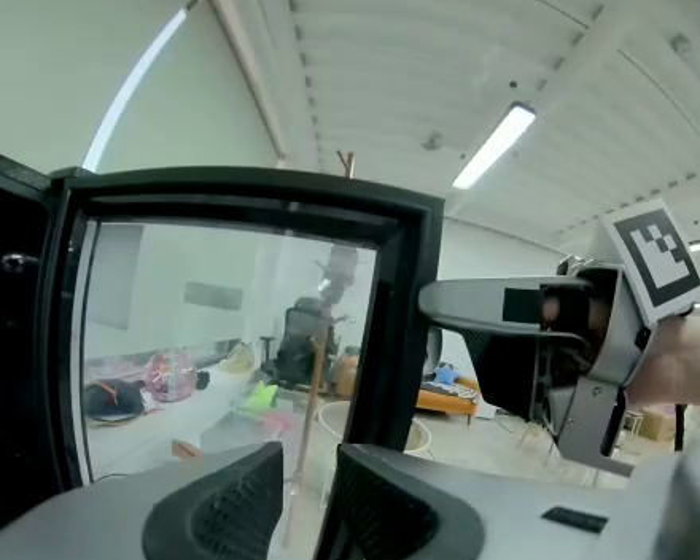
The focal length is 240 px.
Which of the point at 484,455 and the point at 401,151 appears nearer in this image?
the point at 484,455

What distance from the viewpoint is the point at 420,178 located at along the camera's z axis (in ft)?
10.259

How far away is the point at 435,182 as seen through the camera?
3.131 meters

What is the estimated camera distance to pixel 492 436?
7.134 ft

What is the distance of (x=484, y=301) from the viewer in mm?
129

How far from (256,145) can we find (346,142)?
1157 mm

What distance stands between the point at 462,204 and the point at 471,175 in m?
0.981

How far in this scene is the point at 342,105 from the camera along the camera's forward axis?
2.141 metres

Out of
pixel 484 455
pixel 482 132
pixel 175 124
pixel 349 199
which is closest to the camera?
pixel 349 199

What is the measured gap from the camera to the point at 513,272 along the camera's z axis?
353.7 cm

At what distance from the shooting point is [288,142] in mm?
2280

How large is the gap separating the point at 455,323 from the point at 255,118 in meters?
2.244

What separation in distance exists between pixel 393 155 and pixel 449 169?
0.676 meters

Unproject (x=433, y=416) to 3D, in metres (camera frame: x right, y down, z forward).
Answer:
(1.026, 1.536, 2.494)

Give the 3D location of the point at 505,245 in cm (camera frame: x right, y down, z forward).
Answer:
(245.1, -60.1, 363.8)

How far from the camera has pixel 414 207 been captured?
176mm

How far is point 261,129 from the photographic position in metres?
1.905

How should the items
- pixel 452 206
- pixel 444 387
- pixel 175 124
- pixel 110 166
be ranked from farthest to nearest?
1. pixel 452 206
2. pixel 444 387
3. pixel 175 124
4. pixel 110 166

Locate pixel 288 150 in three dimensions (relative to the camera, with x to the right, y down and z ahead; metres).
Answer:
(-0.595, -1.378, 2.386)

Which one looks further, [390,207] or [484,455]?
[484,455]

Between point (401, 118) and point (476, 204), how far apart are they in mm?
1824

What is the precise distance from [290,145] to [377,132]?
912mm

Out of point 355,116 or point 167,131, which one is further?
point 355,116
